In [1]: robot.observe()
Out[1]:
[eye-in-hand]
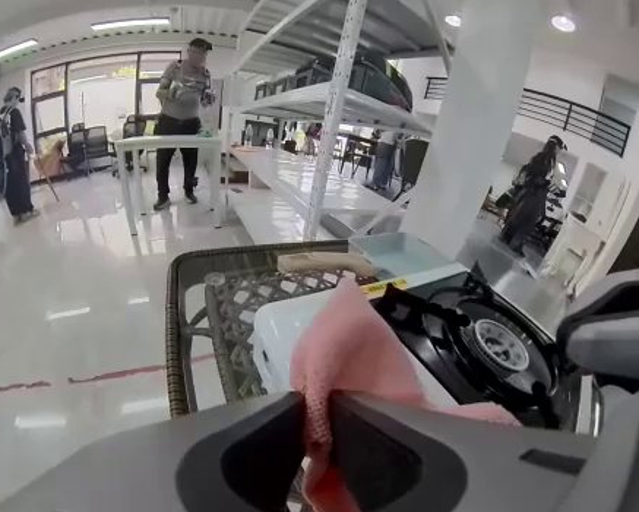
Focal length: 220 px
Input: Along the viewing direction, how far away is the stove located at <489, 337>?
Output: ~18.4 centimetres
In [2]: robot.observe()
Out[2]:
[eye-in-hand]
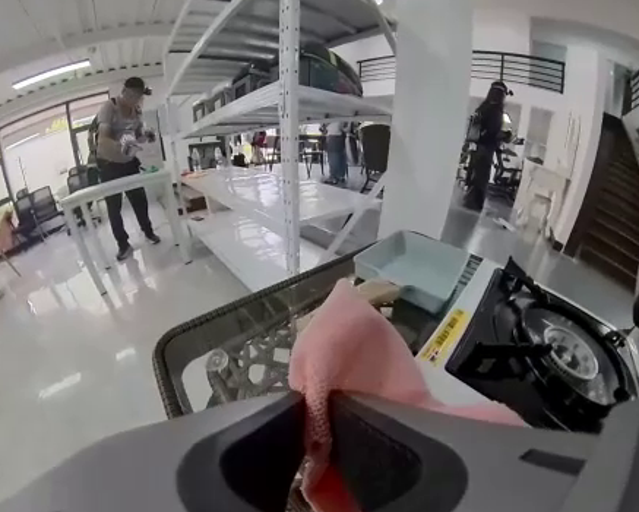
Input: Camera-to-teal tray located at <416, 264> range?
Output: ~42.5 centimetres
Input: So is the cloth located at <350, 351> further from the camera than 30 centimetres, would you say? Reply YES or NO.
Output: NO
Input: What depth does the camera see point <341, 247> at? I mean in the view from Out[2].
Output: ~145.2 centimetres
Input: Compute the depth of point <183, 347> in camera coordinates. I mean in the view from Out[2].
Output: ~22.4 centimetres
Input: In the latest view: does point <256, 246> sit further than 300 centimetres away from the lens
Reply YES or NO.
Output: NO
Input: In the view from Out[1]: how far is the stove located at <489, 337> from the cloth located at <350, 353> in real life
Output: ~17.8 centimetres
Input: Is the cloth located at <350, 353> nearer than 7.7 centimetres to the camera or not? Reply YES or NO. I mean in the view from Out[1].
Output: NO
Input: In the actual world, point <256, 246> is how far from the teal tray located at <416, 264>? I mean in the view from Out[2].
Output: ~138.0 centimetres
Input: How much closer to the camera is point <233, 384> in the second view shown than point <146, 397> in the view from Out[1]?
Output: 41.7 centimetres
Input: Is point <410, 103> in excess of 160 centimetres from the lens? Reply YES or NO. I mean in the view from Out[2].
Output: NO
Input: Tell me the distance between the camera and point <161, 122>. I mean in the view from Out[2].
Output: ~328.1 centimetres
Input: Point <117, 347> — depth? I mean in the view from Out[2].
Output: ~90.5 centimetres
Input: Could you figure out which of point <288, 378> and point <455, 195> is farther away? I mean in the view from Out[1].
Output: point <455, 195>
